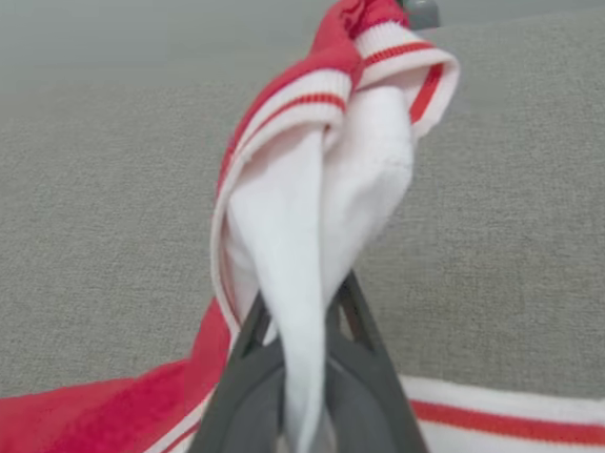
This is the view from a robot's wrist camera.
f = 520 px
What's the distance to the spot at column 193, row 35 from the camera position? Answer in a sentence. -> The spot at column 193, row 35 appears at a camera distance of 0.711m.
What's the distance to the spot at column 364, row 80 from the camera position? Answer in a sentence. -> The spot at column 364, row 80 appears at a camera distance of 0.104m.
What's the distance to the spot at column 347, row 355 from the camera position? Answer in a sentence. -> The spot at column 347, row 355 appears at a camera distance of 0.077m.
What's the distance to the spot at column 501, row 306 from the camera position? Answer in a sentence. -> The spot at column 501, row 306 appears at a camera distance of 0.204m.
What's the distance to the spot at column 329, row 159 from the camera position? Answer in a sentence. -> The spot at column 329, row 159 appears at a camera distance of 0.095m.
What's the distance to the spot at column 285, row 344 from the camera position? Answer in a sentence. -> The spot at column 285, row 344 appears at a camera distance of 0.079m.
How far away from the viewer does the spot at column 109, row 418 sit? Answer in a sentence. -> The distance from the camera to the spot at column 109, row 418 is 0.208m.
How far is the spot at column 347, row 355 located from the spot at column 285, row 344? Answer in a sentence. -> A string stretched from the spot at column 347, row 355 to the spot at column 285, row 344 would measure 0.010m.
